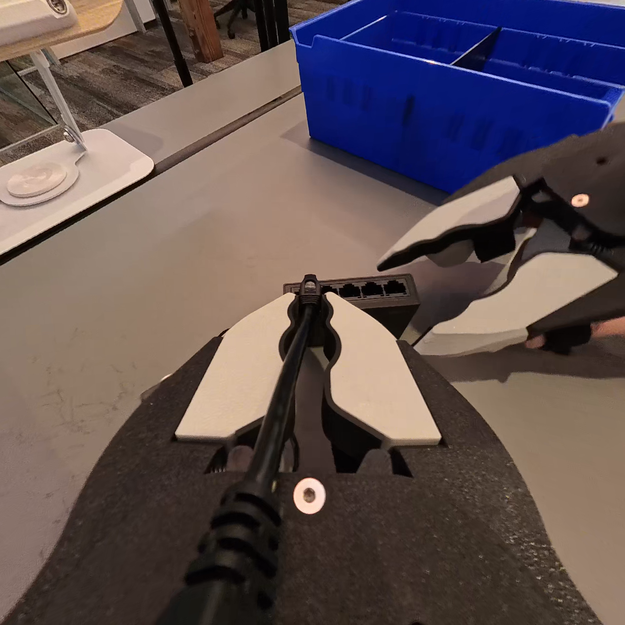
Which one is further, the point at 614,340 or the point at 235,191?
the point at 235,191

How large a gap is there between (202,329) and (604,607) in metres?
0.279

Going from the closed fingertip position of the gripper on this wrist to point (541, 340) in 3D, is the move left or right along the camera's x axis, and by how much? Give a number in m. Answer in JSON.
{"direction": "right", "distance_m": 0.141}

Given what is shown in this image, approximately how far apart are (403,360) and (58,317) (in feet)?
0.929

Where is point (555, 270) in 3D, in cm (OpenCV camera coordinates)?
(11.5, -2.0, 12.4)

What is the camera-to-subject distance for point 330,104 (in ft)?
0.968

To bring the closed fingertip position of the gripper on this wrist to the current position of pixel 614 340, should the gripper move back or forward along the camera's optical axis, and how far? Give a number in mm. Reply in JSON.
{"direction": "forward", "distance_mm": 50}

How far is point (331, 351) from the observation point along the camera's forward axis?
10.2cm

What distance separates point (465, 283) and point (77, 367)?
32.0 centimetres

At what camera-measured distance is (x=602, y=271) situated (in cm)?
11.5

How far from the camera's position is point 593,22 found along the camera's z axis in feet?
0.869

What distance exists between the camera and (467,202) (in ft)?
0.538

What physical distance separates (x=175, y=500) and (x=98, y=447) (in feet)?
0.586

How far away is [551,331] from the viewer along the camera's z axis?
14.0 cm

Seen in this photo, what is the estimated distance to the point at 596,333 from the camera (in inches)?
5.61

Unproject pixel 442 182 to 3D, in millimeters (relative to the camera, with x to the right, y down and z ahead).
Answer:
(138, -137, 278)

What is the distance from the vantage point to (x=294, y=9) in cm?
298.1

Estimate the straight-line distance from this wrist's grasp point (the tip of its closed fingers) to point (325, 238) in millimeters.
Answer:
132

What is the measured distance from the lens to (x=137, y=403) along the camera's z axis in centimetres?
18.6

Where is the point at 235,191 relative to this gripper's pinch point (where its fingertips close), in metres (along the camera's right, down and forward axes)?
(-0.088, -0.131, 0.156)

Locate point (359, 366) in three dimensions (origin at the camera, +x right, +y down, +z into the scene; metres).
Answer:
(0.015, 0.017, 0.084)

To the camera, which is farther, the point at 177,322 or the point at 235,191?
the point at 235,191

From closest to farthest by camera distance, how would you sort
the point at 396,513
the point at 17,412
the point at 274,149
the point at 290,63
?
the point at 396,513 → the point at 17,412 → the point at 274,149 → the point at 290,63

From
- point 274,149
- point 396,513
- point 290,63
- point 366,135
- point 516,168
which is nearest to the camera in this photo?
point 396,513

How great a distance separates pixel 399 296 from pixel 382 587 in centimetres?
13.8

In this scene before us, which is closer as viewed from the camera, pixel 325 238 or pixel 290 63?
pixel 325 238

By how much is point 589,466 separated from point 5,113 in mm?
3598
